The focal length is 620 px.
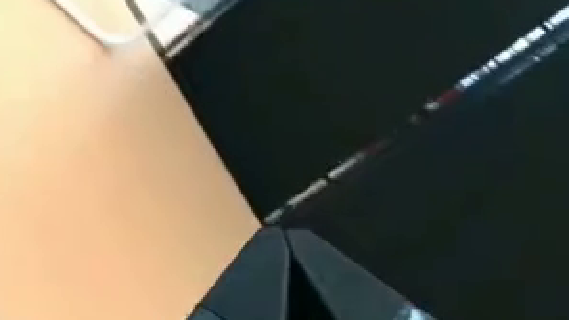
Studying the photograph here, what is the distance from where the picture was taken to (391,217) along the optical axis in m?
1.16

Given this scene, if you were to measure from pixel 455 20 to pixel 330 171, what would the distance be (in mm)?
364

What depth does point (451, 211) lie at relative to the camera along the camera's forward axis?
44.17 inches

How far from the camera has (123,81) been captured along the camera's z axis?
110.3cm

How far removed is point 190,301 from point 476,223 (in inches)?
20.98

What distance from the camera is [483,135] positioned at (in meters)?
1.11

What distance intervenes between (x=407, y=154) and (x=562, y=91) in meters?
0.27

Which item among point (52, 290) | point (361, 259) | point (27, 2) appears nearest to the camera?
point (52, 290)

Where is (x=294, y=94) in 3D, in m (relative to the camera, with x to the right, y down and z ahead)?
(0.016, -0.134, 1.279)

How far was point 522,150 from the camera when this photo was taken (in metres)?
1.08

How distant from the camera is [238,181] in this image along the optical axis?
129.7 centimetres

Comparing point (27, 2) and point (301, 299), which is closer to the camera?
point (301, 299)

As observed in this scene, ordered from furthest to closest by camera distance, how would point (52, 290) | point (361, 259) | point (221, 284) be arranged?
point (361, 259) → point (52, 290) → point (221, 284)

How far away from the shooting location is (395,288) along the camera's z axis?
1.15 meters

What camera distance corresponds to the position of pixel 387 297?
0.08m

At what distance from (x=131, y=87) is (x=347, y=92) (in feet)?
1.39

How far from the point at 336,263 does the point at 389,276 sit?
1.10 metres

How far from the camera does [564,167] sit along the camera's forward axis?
106.0 cm

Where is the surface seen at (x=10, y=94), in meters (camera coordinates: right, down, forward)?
(-0.357, -0.085, 0.770)

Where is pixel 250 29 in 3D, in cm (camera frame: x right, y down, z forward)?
(-7.8, -28.3, 133.3)

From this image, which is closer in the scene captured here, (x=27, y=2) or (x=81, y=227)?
(x=81, y=227)

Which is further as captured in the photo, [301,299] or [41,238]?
[41,238]

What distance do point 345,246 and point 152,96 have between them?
18.37 inches
